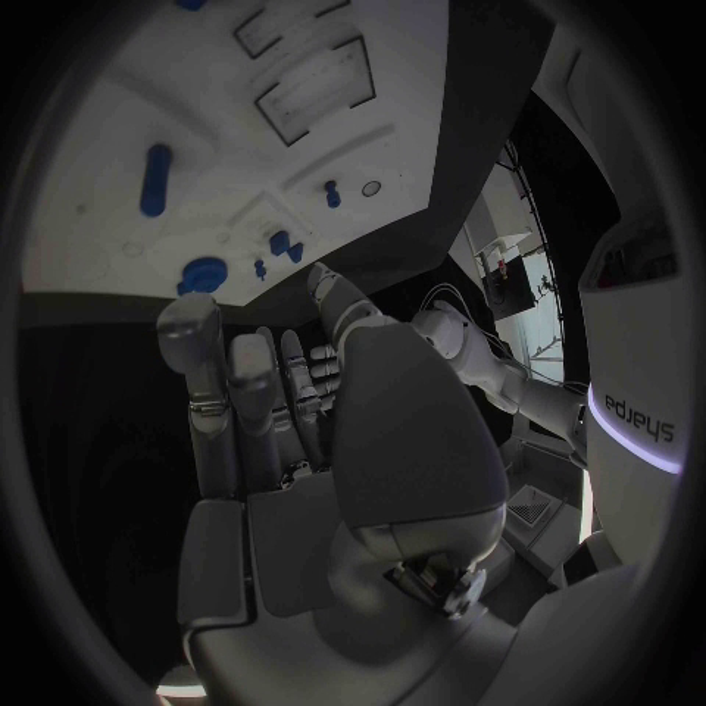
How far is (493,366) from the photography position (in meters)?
0.42

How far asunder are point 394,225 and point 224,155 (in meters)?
0.27

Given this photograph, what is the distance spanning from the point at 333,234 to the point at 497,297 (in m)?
1.79

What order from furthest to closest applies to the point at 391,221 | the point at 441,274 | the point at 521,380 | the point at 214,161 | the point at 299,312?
the point at 441,274 > the point at 299,312 > the point at 521,380 > the point at 391,221 > the point at 214,161

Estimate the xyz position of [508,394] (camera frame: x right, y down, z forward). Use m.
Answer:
(0.430, 0.089, 0.425)

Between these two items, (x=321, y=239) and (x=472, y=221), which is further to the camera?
(x=472, y=221)

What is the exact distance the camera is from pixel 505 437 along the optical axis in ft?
4.24

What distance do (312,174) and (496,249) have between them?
5.670 feet

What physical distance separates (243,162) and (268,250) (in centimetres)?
12.7

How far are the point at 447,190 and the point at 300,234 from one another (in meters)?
0.22

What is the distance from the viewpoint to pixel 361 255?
377 mm

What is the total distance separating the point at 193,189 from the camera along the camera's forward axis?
0.11 m

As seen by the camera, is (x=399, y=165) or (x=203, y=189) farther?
(x=399, y=165)

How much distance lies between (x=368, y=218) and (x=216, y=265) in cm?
20.9

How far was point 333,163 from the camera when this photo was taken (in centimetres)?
14.7

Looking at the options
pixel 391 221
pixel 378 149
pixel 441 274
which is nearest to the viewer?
pixel 378 149

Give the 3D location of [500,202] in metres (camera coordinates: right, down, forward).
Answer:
(1.181, -0.934, 1.087)

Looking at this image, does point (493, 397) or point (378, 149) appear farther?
point (493, 397)

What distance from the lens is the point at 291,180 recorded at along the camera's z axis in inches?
5.99

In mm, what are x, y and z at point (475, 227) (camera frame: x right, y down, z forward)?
(1013, -799, 1256)

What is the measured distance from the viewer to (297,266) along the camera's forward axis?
1.059 feet

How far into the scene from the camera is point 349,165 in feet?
0.51

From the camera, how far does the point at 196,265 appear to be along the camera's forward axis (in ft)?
0.61
